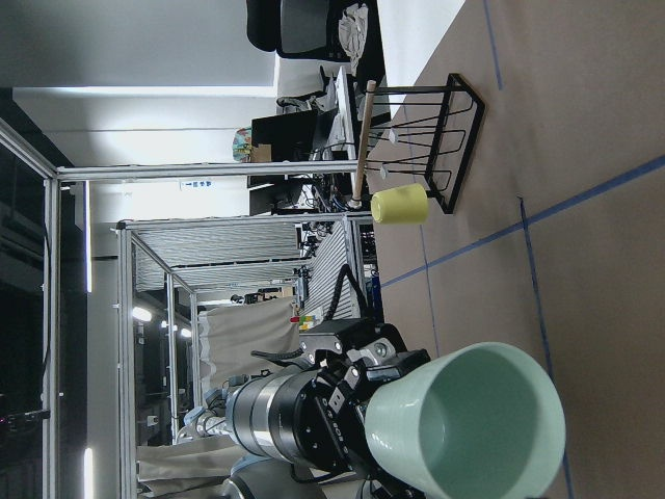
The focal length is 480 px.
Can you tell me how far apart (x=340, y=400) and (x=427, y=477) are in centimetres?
11.3

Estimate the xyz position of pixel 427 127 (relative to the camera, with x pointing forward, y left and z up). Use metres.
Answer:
(1.011, -0.197, 0.254)

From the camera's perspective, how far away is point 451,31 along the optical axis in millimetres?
876

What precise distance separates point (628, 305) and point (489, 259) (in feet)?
0.966

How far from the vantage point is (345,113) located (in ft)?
7.412

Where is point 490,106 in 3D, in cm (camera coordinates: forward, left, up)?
(75.7, -24.7, 22.3)

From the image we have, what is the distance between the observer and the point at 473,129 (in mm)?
802

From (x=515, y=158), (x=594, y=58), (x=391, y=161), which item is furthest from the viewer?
(x=391, y=161)

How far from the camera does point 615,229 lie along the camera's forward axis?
517mm

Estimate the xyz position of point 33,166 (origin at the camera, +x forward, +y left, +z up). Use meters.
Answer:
(1.226, 0.767, 0.208)

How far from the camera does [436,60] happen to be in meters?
0.947

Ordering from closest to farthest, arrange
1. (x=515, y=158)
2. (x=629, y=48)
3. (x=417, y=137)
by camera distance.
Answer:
(x=629, y=48) → (x=515, y=158) → (x=417, y=137)

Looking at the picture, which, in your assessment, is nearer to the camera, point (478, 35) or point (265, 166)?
point (478, 35)

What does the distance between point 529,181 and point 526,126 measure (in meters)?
0.076

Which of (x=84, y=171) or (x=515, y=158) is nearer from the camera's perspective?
(x=515, y=158)

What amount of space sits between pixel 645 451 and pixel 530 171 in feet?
1.193

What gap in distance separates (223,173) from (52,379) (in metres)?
0.731

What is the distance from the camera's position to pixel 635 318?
19.61 inches

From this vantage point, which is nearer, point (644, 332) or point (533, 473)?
point (533, 473)

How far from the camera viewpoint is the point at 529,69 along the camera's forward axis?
65.1cm

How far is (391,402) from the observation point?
0.289 m

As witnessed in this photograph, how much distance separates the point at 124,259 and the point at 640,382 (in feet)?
6.445

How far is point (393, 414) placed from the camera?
0.282 m
